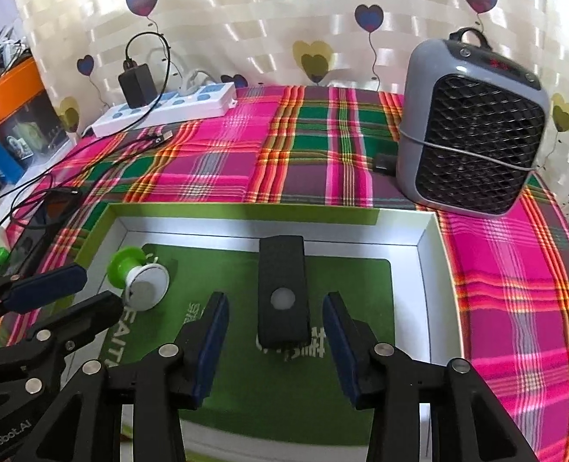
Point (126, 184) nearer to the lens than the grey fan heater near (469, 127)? no
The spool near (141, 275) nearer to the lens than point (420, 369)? no
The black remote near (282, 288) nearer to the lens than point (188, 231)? yes
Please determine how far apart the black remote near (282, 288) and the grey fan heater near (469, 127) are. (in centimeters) Roughly 15.5 centimeters in a straight line.
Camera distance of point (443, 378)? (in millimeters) It's roughly 64 millimeters from the lens.
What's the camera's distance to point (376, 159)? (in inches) Close to 9.3 inches.
